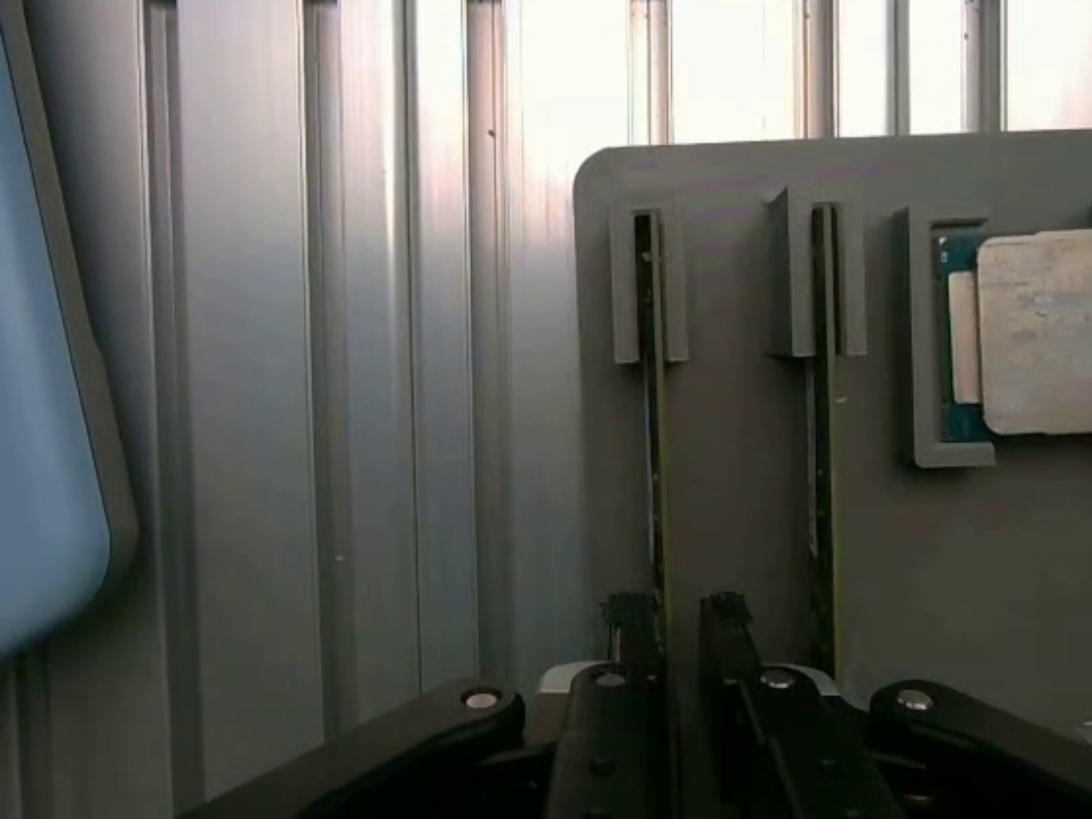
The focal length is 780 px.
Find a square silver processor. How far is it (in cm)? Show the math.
Position in the image: (1079, 304)
Edge pixels: (1073, 232), (1080, 432)
Apparent size = √((1080 − 1073)² + (432 − 232)²) = 200 px
Actual size ≈ 4.3 cm
Distance = focal length × actual size ÷ apparent size = 780 × 4.3 ÷ 200 = 16.8 cm
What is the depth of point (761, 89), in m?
0.19
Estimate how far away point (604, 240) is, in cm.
17.8
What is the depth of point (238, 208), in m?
0.19
